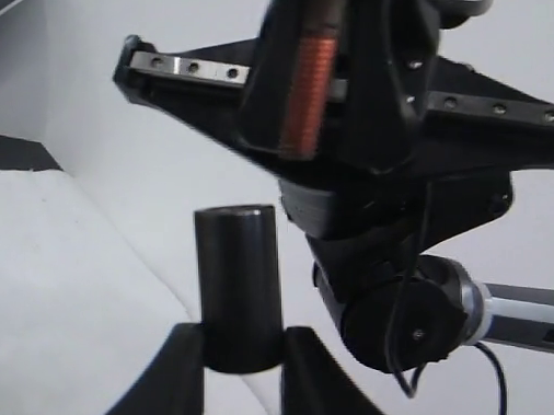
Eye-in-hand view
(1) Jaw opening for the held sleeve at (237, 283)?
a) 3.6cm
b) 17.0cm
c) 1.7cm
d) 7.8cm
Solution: c
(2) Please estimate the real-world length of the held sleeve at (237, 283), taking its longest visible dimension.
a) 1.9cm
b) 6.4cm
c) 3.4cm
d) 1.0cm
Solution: c
